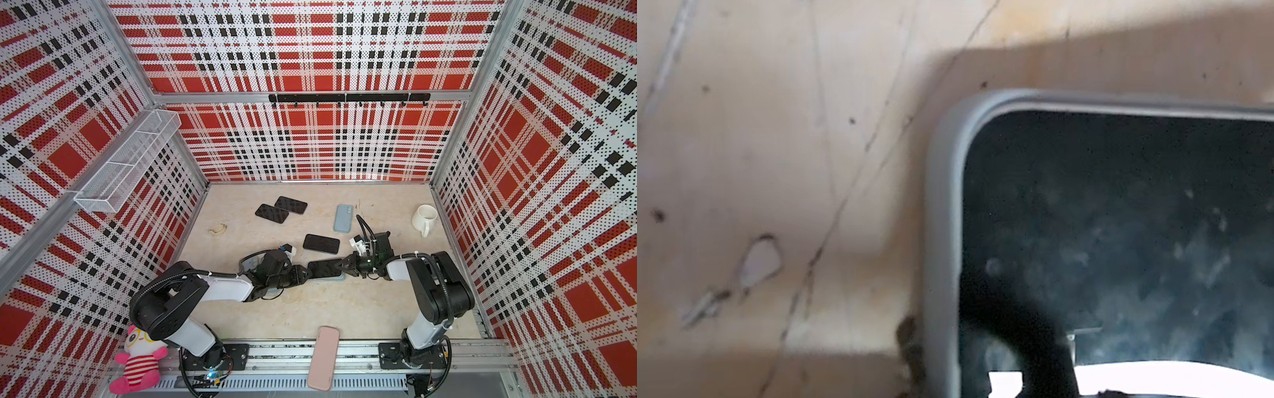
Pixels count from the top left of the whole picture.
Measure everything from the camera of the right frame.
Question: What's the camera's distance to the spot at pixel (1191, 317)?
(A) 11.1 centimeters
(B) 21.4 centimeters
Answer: A

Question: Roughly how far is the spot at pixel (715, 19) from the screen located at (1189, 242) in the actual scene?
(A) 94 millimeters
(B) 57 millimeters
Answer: A

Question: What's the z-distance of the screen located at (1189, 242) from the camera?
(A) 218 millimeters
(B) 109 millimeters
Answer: B

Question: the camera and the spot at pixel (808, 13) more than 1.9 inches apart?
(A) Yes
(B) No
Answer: A

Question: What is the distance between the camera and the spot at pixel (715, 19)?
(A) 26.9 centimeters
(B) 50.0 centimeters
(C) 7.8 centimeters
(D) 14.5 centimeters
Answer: C

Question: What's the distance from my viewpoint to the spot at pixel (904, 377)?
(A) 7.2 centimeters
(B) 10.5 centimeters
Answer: B

